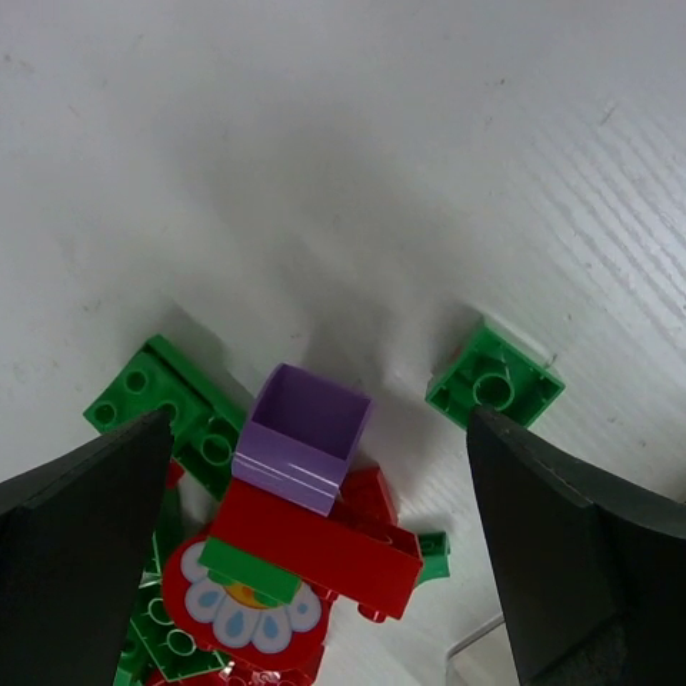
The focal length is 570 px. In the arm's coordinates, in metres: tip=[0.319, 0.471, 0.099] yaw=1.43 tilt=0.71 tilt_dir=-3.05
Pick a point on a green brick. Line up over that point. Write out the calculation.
Green brick: at (488, 372)
Going straight down, the gripper lands at: (332, 400)
Gap right in the picture ≈ 0.046 m
Gap up in the picture ≈ 0.004 m
Picture right, in the arm's axes = (cos(yaw), sin(yaw)) = (cos(1.43), sin(1.43)) = (0.140, 0.990)
Picture up, in the arm's axes = (-sin(yaw), cos(yaw)) = (-0.990, 0.140)
Move = gap right * picture right + gap up * picture up = 0.046 * (0.140, 0.990) + 0.004 * (-0.990, 0.140) = (0.002, 0.046) m
Goal = tip + move = (0.319, 0.471) + (0.002, 0.046) = (0.321, 0.517) m
Length of the move = sqrt(0.002^2 + 0.046^2) = 0.046 m
Lined up already (within 0.02 m)? 0.046 >= 0.02, so no
